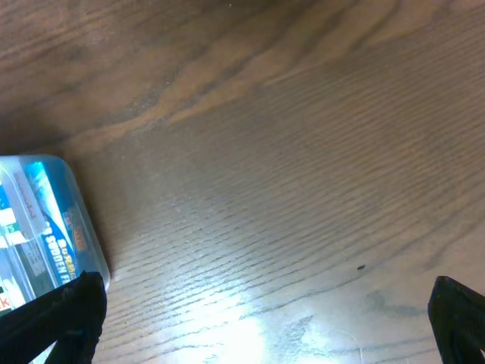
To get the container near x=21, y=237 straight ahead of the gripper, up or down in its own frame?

down

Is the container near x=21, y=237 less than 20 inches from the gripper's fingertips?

yes

